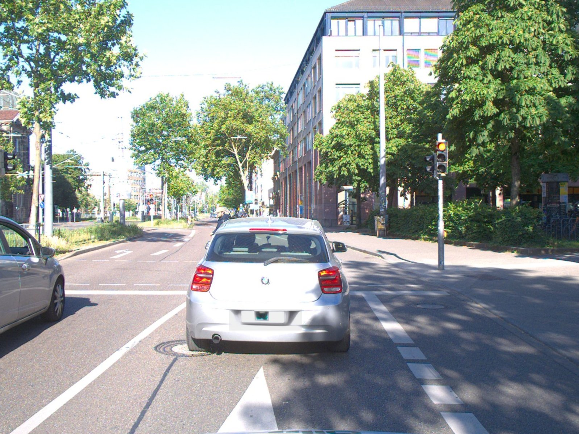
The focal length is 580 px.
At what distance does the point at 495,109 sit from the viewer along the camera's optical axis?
20661 millimetres

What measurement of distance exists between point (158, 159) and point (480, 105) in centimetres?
4433

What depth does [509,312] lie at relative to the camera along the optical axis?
8851 millimetres

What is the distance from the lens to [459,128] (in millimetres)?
23465

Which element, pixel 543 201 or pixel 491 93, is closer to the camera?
pixel 491 93

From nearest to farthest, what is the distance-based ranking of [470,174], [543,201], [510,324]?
[510,324] → [543,201] → [470,174]

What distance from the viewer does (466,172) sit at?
50.5 metres

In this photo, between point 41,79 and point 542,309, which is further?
point 41,79

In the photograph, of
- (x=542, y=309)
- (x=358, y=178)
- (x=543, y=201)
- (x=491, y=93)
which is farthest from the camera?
(x=358, y=178)

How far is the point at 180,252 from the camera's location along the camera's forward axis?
22509 mm

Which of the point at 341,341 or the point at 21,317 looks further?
the point at 21,317

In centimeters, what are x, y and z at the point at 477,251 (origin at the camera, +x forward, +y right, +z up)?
(2065, 664, -115)

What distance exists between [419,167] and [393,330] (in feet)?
101

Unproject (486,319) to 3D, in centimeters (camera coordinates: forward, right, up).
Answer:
(845, 283, -141)

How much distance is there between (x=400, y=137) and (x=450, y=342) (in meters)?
33.2

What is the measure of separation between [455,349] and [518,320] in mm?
2040

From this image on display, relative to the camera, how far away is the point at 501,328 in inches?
303

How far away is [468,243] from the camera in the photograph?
23520 mm

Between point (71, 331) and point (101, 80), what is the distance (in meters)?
13.9

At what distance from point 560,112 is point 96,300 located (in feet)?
55.4

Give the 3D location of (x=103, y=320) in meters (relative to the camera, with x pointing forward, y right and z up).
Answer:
(7.97, -2.55, -1.35)

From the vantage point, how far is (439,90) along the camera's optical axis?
29227 mm

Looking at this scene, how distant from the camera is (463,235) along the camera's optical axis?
81.1ft
